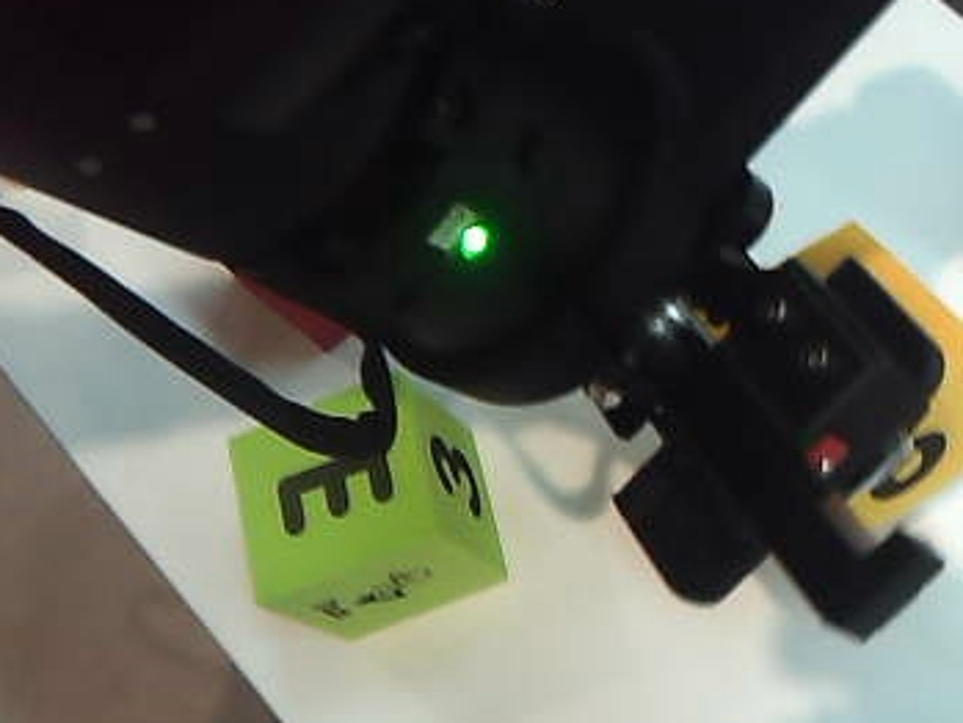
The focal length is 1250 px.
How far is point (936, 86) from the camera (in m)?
0.378
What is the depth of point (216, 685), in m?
1.233
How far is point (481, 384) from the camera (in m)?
0.197
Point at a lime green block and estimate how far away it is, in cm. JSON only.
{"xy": [362, 545], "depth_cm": 31.8}
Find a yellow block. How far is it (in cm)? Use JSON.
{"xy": [950, 434], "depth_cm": 28.1}
